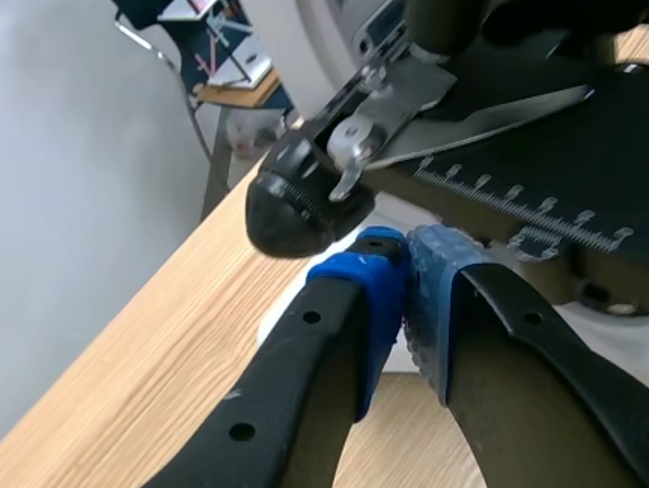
**Question:** what depth is the stage clip seen at x=500, y=115 at
Use centimetres.
**Answer:** 16.7 cm.

**Question:** What's the depth to the surface at x=94, y=122, in centimetres?
**Answer:** 129.0 cm.

**Question:** Which has the larger distance to the camera, the surface at x=398, y=407 or the surface at x=481, y=196?
**Answer:** The surface at x=398, y=407.

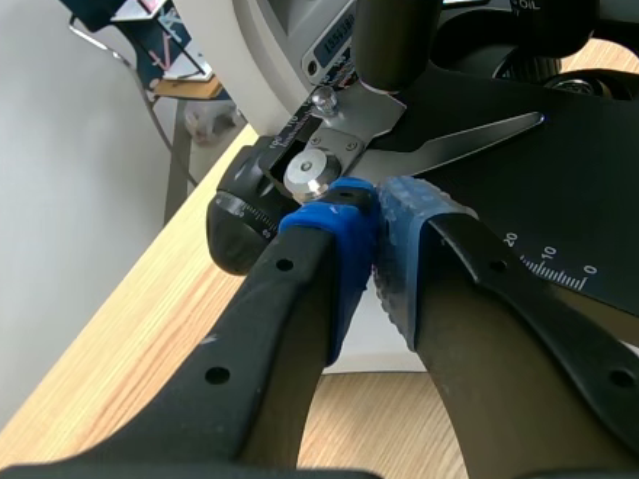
**Question:** what depth is the surface at x=29, y=286 at
Use centimetres.
**Answer:** 117.9 cm.

**Question:** What's the depth to the surface at x=301, y=42, in centimetres?
**Answer:** 21.0 cm.

**Question:** Which has the larger distance to the camera, the surface at x=138, y=373 or the stage clip seen at x=437, y=145?
**Answer:** The surface at x=138, y=373.

